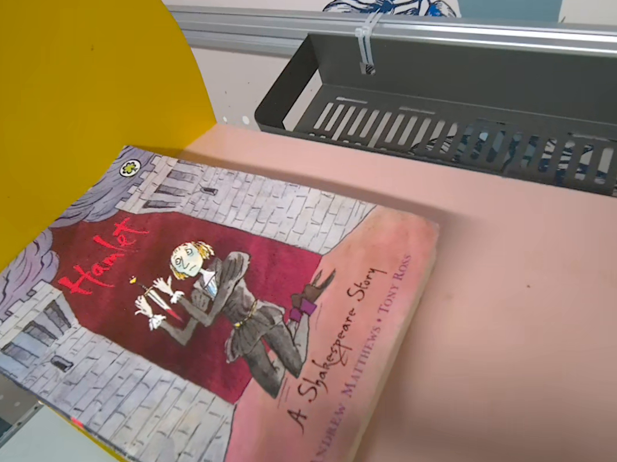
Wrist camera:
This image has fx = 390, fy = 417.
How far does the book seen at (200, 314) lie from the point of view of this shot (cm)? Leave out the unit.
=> 16.5
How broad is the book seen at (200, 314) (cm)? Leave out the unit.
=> 12.7
